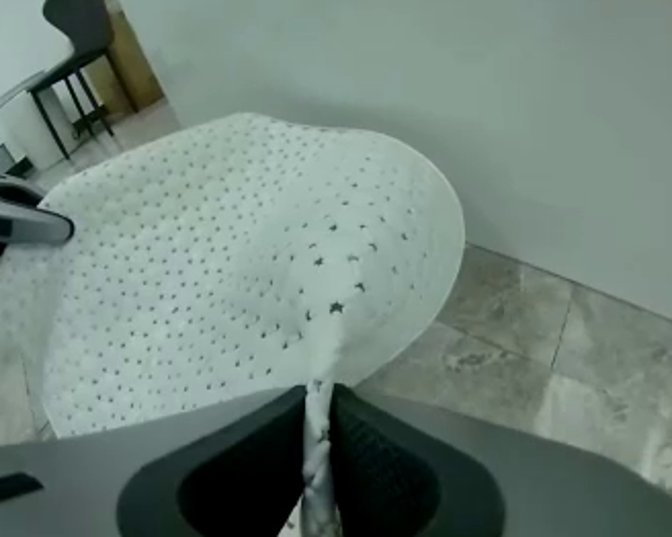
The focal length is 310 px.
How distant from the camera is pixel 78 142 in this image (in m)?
1.342

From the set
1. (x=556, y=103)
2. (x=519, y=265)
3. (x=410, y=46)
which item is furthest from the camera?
(x=519, y=265)

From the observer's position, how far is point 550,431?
20.5cm

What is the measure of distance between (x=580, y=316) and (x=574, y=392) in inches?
3.03

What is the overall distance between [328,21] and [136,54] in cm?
176.2

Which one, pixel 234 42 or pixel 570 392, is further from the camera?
pixel 234 42

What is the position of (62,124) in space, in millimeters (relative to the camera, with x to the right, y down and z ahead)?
(-1441, -730, 1196)

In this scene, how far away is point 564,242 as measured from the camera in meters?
0.250

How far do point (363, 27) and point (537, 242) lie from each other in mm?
255

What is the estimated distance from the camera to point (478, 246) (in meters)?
0.334

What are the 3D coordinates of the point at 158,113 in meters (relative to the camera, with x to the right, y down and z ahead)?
(-0.807, -0.691, 1.184)

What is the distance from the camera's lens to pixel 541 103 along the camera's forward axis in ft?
0.582

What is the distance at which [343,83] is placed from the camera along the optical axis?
0.277 meters

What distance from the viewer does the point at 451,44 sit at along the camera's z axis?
0.609 feet

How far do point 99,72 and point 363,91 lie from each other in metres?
2.062

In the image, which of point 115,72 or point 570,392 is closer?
point 570,392

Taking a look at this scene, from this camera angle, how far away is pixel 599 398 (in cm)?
20.6

